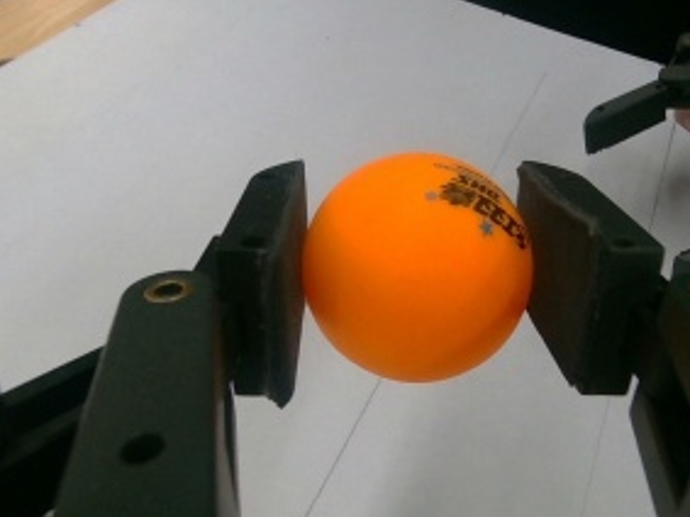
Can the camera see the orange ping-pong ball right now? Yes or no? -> yes
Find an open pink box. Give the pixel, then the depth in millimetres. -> no open pink box in this image
